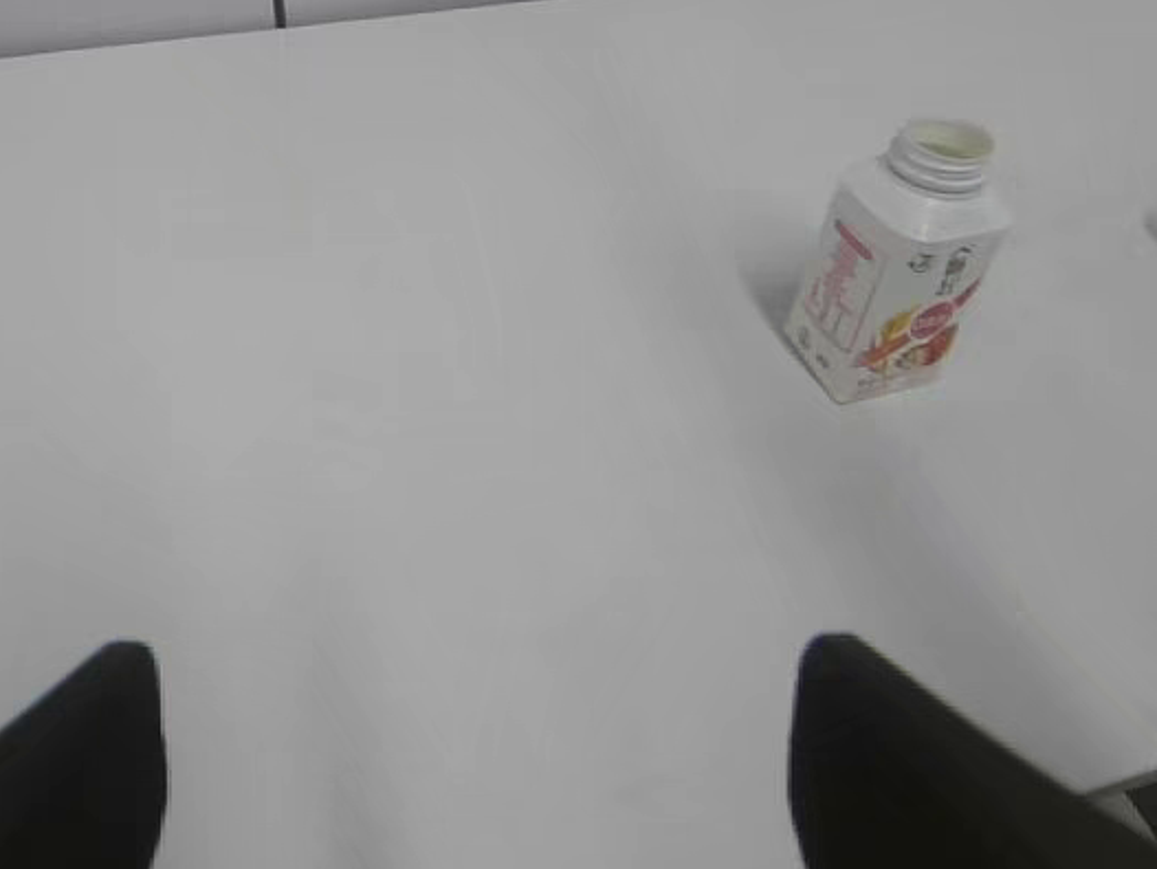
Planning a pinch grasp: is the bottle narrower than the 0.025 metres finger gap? no
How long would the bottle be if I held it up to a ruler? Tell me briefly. In the real world, the longest dimension of the bottle is about 0.120 metres.
